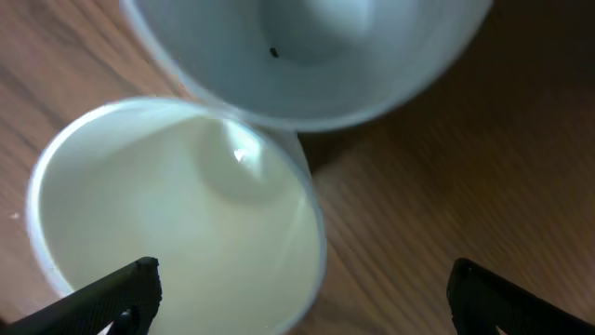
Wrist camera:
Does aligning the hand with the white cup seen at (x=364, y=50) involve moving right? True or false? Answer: true
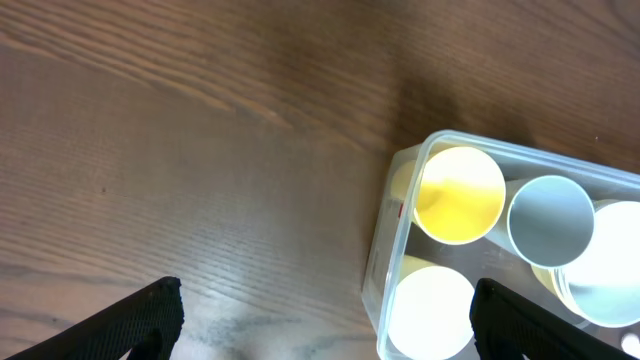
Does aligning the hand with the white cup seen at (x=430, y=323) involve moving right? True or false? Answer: true
